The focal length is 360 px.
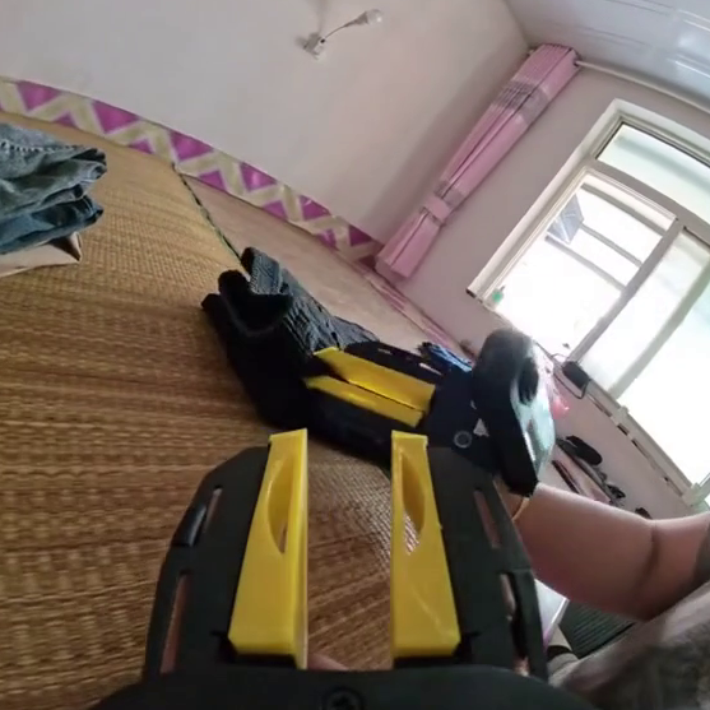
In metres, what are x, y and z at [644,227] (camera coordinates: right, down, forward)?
(2.074, -1.041, 2.080)

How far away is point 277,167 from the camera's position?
2350mm

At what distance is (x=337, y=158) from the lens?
253.1 centimetres

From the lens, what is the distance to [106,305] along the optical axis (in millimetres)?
389

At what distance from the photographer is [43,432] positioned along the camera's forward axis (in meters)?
0.205

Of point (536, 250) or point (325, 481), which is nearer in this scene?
point (325, 481)

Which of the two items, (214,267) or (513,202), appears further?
(513,202)

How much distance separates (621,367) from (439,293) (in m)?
1.459

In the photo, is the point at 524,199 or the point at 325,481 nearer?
the point at 325,481

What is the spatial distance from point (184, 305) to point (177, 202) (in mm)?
871

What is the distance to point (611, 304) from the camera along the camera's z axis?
2.135 metres

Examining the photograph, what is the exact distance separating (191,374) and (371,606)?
307 mm

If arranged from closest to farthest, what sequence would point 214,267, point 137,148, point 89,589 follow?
point 89,589 → point 214,267 → point 137,148

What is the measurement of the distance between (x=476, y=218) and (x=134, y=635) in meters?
3.084

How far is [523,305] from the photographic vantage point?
2542mm

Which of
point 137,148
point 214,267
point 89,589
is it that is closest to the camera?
point 89,589

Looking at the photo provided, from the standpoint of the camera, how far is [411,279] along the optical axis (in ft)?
9.908

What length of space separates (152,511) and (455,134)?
3.454 meters

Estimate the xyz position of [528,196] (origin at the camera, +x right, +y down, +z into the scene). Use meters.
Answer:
(1.304, -1.261, 2.496)

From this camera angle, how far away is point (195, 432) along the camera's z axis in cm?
31.2

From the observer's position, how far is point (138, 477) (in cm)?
23.4

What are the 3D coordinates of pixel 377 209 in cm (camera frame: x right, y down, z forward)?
(19.2, -124.4, 298.8)

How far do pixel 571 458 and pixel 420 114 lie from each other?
271.2 centimetres
